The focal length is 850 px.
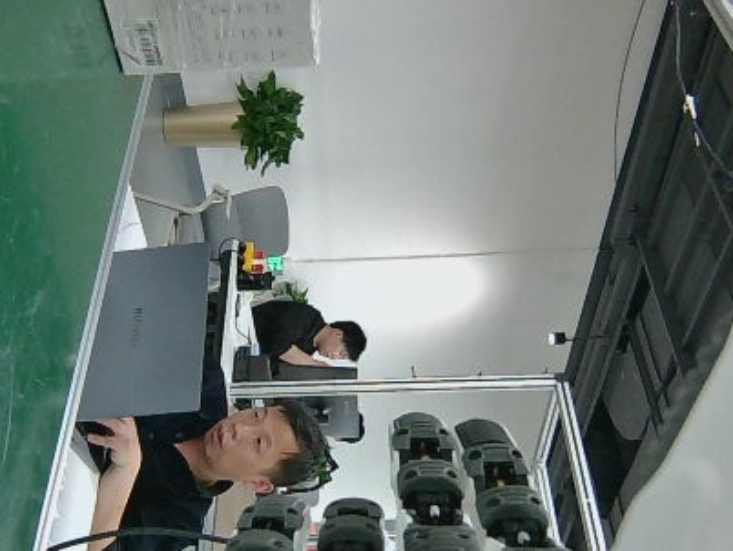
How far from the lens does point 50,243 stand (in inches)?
18.57

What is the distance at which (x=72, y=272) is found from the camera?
50.4cm

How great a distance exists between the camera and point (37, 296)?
44.2 cm

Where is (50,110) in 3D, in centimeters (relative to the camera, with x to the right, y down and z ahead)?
(-18.0, -9.4, 48.7)

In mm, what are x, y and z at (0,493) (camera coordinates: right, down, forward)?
(-168, 100, 379)

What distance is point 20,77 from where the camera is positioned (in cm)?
44.9

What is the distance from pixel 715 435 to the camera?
0.233ft

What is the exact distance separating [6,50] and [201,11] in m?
0.184

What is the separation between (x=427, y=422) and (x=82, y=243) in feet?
1.130

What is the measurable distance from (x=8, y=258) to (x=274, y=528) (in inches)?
10.44

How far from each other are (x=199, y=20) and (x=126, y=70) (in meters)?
0.074

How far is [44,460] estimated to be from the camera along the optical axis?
1.434 feet

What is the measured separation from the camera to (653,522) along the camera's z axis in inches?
2.91

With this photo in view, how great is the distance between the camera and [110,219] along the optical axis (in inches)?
23.44

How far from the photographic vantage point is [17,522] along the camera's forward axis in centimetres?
39.6

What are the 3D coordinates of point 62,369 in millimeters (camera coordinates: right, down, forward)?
(-172, 53, 475)
